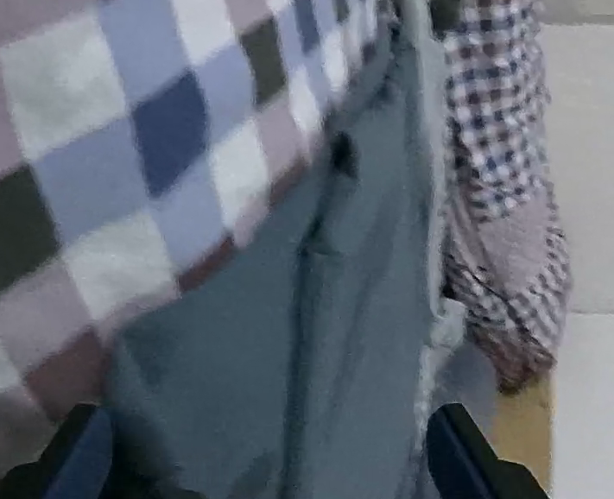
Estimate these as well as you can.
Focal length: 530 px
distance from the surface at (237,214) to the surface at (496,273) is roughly 1.16 meters
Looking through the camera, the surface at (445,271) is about 1.27 meters away.
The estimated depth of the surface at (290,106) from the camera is 0.18 meters.
